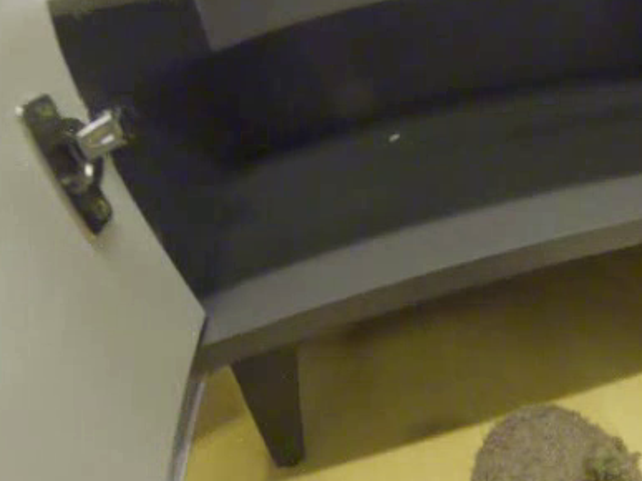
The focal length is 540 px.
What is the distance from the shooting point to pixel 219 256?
277 millimetres

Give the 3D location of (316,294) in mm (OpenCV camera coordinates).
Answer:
(-2, 24, 214)

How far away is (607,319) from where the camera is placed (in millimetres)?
283

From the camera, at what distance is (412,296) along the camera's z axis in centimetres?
20.4

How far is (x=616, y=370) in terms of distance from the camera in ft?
0.800

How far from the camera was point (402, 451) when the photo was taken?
0.249m

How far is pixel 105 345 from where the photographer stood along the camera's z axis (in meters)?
0.149

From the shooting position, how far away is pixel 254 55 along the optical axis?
1.227 feet

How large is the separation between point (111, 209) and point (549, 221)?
0.168 metres

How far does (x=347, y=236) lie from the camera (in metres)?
0.248

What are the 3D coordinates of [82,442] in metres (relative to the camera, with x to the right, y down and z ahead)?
(-0.067, 0.052, 0.121)

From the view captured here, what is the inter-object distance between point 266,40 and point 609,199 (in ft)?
0.909

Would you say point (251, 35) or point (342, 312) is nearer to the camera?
point (342, 312)

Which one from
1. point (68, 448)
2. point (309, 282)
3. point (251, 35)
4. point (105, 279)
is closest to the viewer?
point (68, 448)

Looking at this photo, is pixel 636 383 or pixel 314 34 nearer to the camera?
pixel 636 383

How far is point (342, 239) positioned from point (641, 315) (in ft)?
0.625

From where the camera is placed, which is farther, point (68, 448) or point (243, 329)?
point (243, 329)

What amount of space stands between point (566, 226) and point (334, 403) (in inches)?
7.11

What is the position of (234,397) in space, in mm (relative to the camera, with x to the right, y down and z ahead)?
(-62, 113, 339)

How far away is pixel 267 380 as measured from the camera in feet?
0.813

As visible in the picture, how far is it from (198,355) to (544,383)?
0.181 metres

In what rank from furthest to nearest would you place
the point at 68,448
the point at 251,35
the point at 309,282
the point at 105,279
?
the point at 251,35 > the point at 309,282 > the point at 105,279 > the point at 68,448
